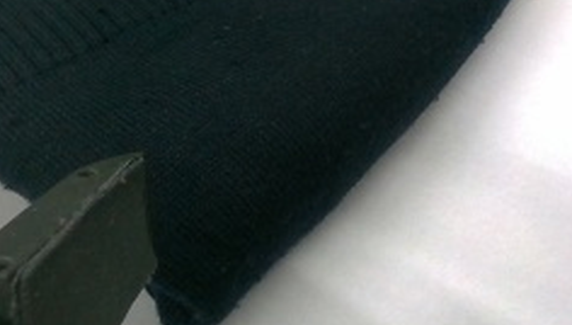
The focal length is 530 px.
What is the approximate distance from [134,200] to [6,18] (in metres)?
0.092

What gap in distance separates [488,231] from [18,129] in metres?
0.117

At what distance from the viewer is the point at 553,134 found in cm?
15.7

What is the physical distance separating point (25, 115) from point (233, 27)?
0.064 metres

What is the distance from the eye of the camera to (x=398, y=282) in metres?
0.133

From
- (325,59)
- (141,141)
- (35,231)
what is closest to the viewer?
(35,231)

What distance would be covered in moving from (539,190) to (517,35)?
7.0 centimetres

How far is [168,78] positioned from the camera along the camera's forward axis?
5.44 inches

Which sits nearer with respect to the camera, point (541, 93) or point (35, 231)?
point (35, 231)

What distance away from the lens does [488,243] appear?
0.448 feet

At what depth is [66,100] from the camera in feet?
0.418

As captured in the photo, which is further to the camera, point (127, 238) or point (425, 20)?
point (425, 20)

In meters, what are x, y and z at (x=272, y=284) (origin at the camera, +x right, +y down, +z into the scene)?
(-0.003, 0.031, 0.136)

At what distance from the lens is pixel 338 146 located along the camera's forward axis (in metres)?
0.128

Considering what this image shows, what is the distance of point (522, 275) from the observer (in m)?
0.130

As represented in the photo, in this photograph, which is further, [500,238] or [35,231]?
[500,238]

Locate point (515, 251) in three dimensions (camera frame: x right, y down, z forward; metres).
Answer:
(0.060, 0.023, 0.135)

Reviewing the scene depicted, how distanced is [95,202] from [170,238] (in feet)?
0.103

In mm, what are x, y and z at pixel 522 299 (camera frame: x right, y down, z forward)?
(58, 34, 126)

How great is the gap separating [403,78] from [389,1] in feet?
0.112

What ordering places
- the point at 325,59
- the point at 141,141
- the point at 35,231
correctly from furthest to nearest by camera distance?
the point at 325,59, the point at 141,141, the point at 35,231

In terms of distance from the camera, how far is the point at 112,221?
0.078m

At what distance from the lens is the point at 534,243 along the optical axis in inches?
5.33
